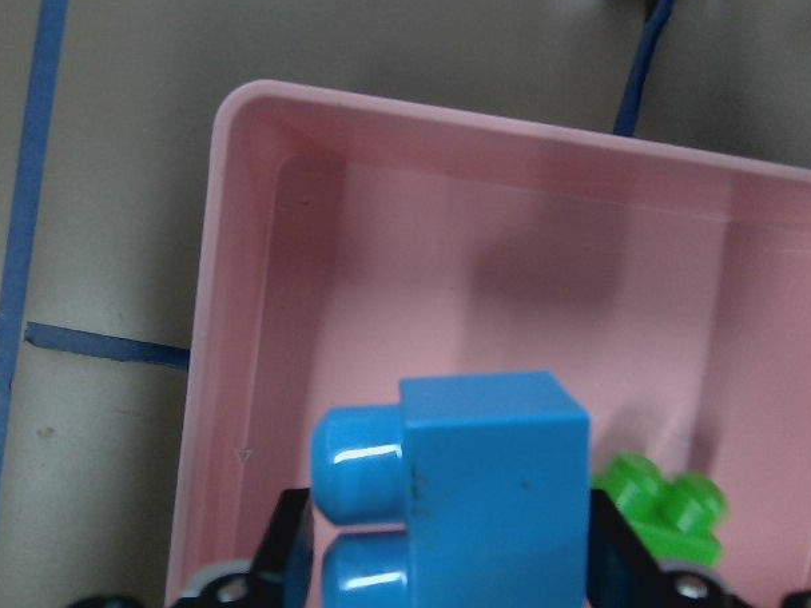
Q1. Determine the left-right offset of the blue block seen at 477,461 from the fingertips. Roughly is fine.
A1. It's 5 millimetres right.

